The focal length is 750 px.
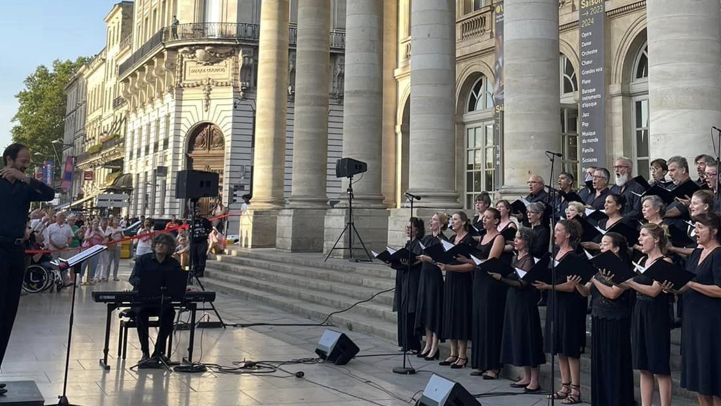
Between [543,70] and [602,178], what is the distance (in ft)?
13.4

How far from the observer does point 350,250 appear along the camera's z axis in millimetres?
18023

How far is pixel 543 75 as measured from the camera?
1267cm

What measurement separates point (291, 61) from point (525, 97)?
27677 millimetres

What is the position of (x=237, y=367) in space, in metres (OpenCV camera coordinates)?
(-1.48, 2.00, 9.07)

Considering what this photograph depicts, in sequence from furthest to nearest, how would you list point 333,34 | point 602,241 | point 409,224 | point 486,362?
1. point 333,34
2. point 409,224
3. point 486,362
4. point 602,241

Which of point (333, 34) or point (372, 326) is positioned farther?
point (333, 34)

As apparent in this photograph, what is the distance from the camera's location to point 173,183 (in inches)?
1667

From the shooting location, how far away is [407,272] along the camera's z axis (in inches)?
398

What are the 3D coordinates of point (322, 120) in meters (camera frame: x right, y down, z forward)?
(-1.10, -2.38, 21.83)

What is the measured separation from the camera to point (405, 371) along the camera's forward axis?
890 centimetres

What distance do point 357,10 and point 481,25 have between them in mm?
5612

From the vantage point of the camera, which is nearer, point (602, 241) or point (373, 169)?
point (602, 241)

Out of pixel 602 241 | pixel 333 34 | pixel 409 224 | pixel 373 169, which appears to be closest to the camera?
pixel 602 241

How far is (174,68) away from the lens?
41.9 meters

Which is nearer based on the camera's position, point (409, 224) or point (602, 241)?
point (602, 241)

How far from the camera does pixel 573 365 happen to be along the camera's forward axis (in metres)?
7.46

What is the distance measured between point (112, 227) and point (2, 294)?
1954cm

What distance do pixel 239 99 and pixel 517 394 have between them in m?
33.9

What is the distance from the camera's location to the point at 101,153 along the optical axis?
6203 centimetres

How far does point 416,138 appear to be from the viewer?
15.7m

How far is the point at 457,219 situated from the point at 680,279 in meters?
4.22

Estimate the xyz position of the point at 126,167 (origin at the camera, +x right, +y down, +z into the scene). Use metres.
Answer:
(-15.96, -2.38, 52.17)
